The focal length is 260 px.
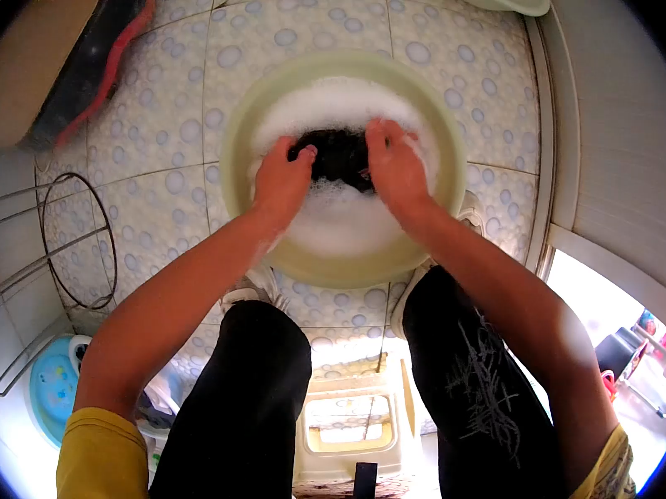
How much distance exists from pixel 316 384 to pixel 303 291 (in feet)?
0.588

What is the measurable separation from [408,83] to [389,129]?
0.218ft

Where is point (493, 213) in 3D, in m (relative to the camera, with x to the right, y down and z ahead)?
(0.291, -0.067, 0.395)

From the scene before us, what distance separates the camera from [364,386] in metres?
0.413

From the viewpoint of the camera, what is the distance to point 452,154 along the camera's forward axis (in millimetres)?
276

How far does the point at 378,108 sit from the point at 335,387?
0.450 meters

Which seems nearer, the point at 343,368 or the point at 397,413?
the point at 397,413

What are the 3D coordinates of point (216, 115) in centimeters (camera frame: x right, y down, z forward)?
(-18.1, -21.3, 33.3)

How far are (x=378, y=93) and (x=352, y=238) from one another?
19.7cm

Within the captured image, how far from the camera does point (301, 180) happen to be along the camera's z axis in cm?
25.6

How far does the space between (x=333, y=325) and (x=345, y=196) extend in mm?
241

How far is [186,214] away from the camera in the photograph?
1.246 feet

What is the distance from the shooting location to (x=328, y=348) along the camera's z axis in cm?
47.4

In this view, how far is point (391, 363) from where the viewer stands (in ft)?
1.477

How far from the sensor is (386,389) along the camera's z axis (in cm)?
40.1

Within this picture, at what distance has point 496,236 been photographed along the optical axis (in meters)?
0.413

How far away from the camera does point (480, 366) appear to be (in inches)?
7.19

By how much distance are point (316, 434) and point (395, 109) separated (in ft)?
2.387

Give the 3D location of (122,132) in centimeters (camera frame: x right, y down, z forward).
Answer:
(-38.4, -22.0, 31.4)
